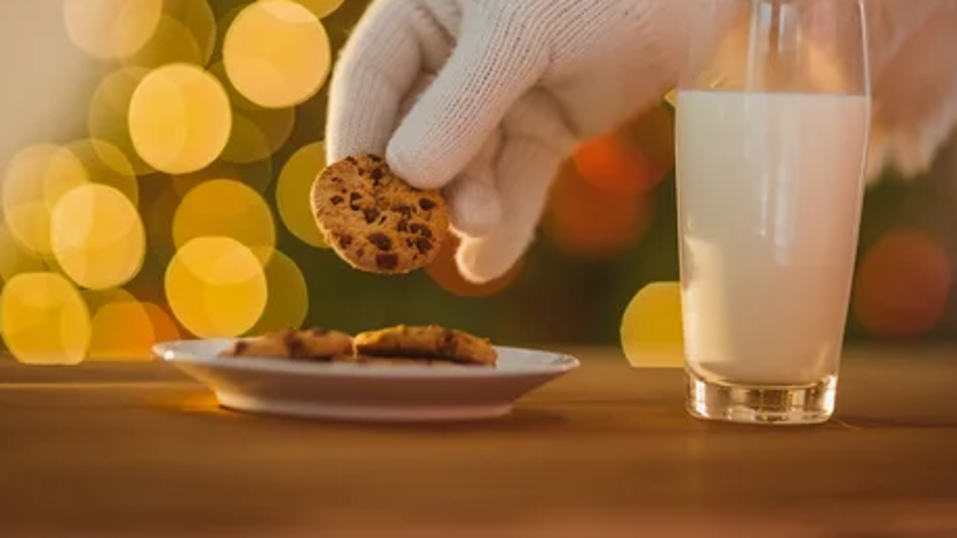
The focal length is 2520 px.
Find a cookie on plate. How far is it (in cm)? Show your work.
Location: (426, 345)
Edges: (353, 340), (495, 351)
Size in the image = √((495 − 353)² + (351 − 340)²) = 142 px
True size ≈ 4.6 cm
Depth = focal length × true size / size in the image = 2520 × 4.6 / 142 = 81.6 cm
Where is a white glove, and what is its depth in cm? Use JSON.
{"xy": [524, 51], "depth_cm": 93.7}
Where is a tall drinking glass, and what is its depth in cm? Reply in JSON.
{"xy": [768, 203], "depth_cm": 83.0}
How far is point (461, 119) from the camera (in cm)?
91.3
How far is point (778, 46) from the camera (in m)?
0.83
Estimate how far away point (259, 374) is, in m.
0.78
